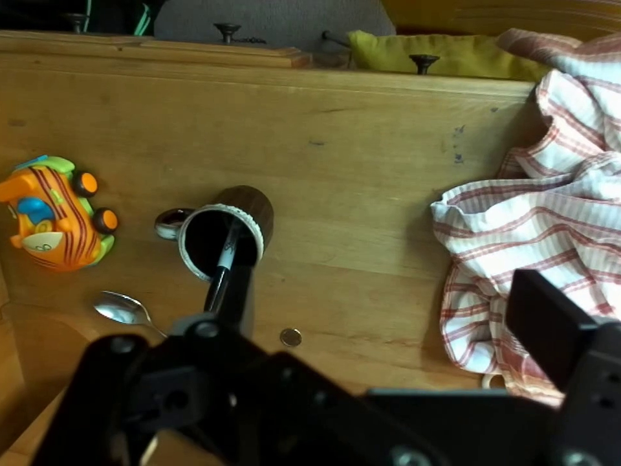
1. Estimate depth: the spoon at [118, 306].
(a) 54.6 cm
(b) 82.8 cm
(a)
2. Tell me the width of the toy car at [66, 230] in the real world.
(a) 9.4 cm
(b) 15.2 cm
(c) 3.6 cm
(d) 5.9 cm
(a)
3. In terms of distance to the camera, which is greater: the toy car at [66, 230] or the striped cloth at [584, 215]?
(a) the toy car
(b) the striped cloth
(a)
